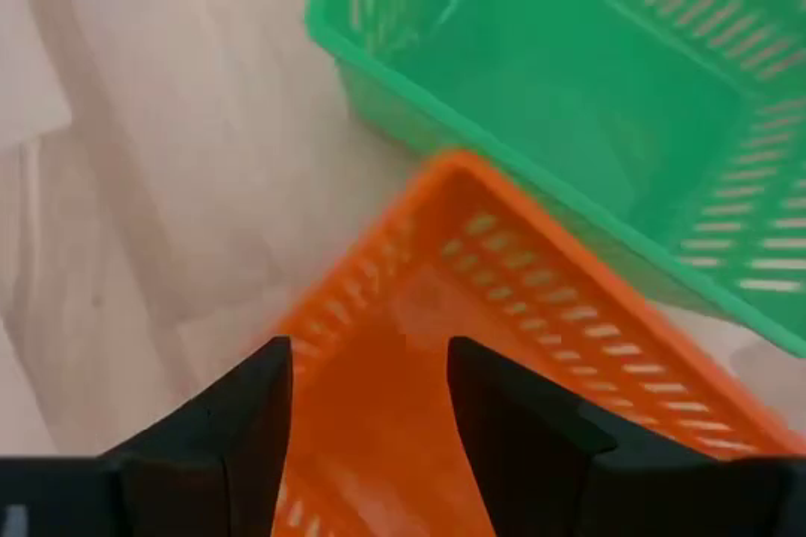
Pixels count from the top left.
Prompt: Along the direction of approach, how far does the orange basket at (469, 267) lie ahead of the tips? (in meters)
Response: About 0.048 m

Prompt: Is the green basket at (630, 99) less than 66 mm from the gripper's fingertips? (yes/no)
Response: No

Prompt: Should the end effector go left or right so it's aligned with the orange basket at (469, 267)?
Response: Right

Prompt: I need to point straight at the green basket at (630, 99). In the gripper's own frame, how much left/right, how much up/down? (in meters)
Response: 0.096 m right, then 0.053 m up

